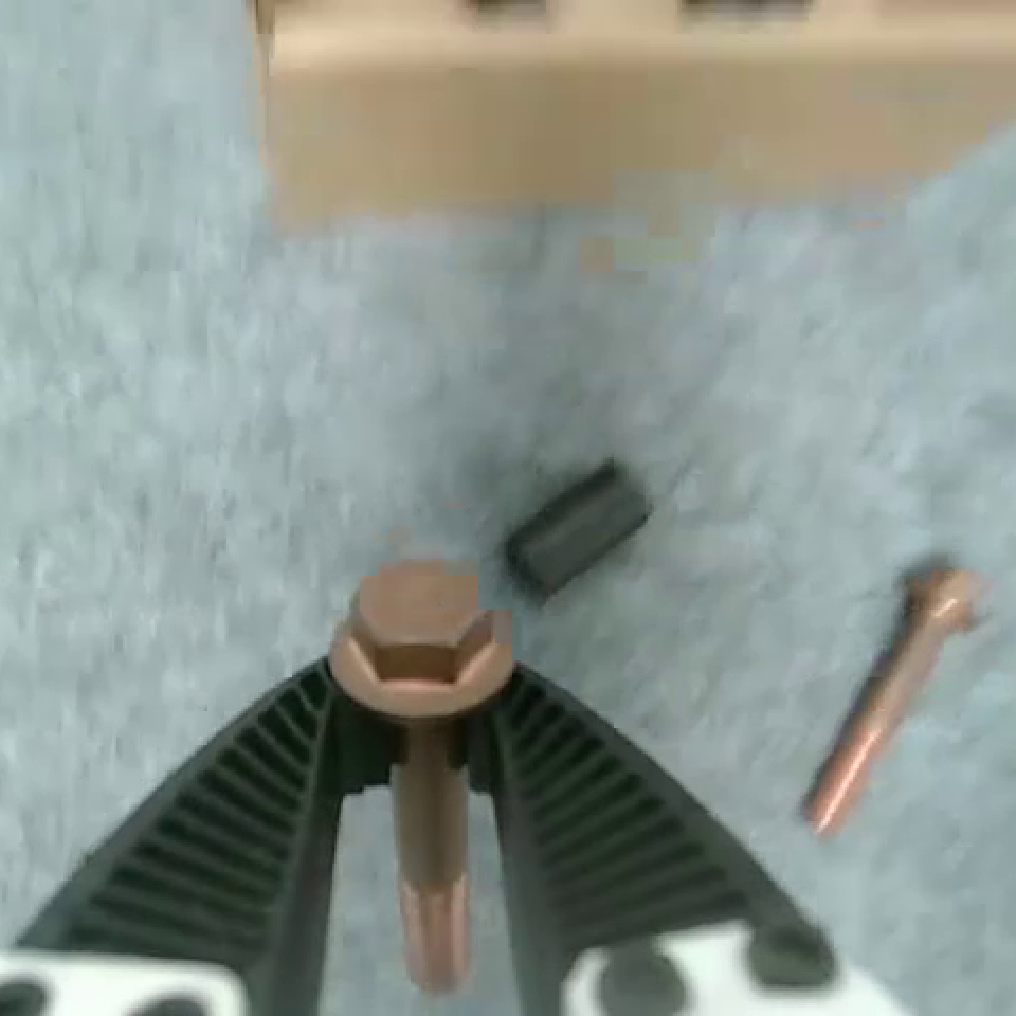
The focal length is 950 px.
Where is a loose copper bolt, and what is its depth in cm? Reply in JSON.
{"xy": [885, 688], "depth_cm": 24.6}
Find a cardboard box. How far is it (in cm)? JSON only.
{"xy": [691, 117], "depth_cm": 21.9}
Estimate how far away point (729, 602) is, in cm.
25.1
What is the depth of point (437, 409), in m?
0.243
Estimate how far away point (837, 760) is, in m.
0.244
